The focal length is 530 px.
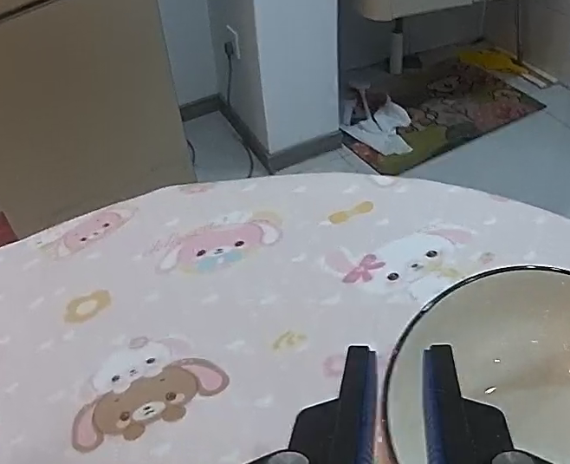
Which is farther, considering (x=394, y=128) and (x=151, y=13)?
(x=394, y=128)

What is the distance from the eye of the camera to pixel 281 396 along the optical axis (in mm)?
288

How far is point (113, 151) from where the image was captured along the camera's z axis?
1.274 metres

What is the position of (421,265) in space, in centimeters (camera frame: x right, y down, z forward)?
(9.0, 2.3, 34.6)

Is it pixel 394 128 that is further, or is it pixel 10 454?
pixel 394 128

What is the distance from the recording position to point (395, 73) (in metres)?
2.002

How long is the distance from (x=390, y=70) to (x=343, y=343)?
1.873m

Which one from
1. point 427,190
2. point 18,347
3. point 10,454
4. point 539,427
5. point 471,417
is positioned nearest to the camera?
point 471,417

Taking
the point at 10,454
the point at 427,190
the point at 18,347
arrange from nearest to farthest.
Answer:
the point at 10,454 → the point at 18,347 → the point at 427,190

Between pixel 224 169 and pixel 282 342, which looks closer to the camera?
pixel 282 342

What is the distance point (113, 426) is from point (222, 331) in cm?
9.0

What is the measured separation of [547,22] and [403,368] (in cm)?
209.2

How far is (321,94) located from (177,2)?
59.3cm

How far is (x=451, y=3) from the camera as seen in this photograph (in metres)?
1.498

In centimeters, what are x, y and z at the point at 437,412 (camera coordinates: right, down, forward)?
(2.8, 3.4, 9.3)

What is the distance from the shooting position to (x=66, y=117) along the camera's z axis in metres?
1.157

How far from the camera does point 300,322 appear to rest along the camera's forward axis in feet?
1.067

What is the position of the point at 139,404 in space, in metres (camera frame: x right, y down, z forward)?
(-0.088, 0.099, 0.292)

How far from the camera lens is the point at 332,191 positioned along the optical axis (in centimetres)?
41.1

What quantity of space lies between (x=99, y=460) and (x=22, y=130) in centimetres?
105.5

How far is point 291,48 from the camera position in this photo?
55.05 inches

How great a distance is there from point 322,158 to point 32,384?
4.621ft

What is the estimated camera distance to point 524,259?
33.8 cm
